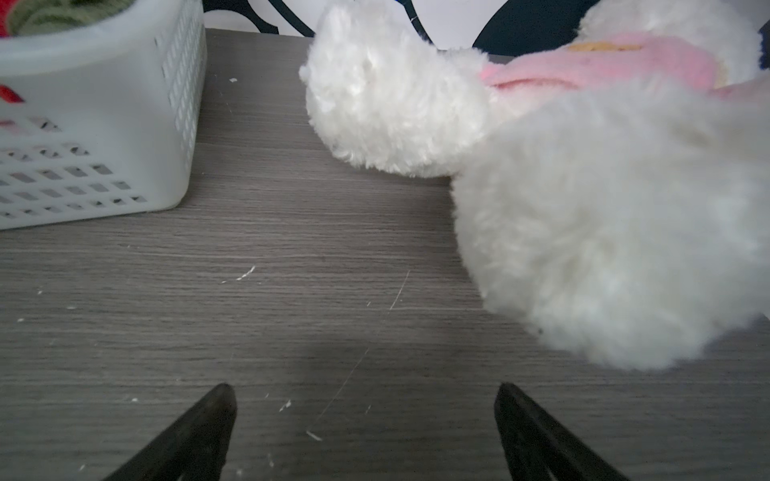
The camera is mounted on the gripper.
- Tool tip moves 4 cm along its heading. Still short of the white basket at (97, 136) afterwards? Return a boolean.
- true
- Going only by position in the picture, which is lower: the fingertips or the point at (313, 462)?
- the point at (313, 462)
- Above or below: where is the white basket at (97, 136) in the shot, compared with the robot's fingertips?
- above
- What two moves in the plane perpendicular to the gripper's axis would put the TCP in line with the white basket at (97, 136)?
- left 13.2 cm and up 7.3 cm
